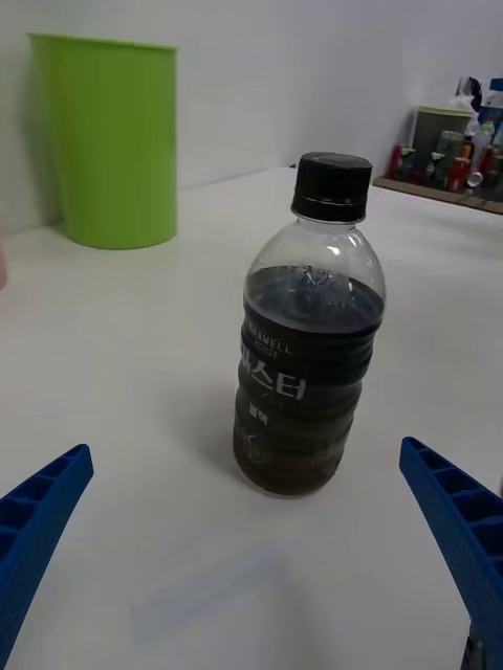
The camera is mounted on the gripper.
Q: which is deeper the bottle at <308, 369> or point <446, 389>
A: point <446, 389>
Q: From the camera, how far is point <52, 440>? [centimeters] Round it. Just the number.
A: 27
Q: Compute the depth of point <260, 257> in camera coordinates. [centimeters] Round it. Just the number.
A: 20
Q: Please report the distance between the lens and point <434, 638>. [centimeters] Round it. Just the number.
A: 18
